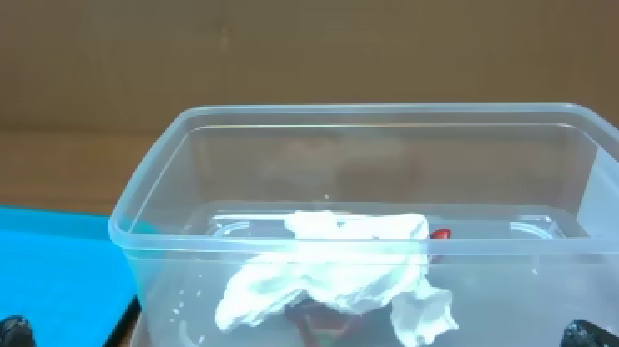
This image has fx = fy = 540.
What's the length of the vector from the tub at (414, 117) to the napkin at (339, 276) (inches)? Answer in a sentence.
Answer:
The estimated distance from the napkin at (339, 276) to the tub at (414, 117) is 7.3 inches.
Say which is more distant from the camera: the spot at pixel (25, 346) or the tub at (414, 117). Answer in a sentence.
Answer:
Between the spot at pixel (25, 346) and the tub at (414, 117), the more distant from the lens is the tub at (414, 117).
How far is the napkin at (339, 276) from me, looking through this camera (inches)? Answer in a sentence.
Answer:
Looking through the camera, the napkin at (339, 276) is about 11.2 inches away.
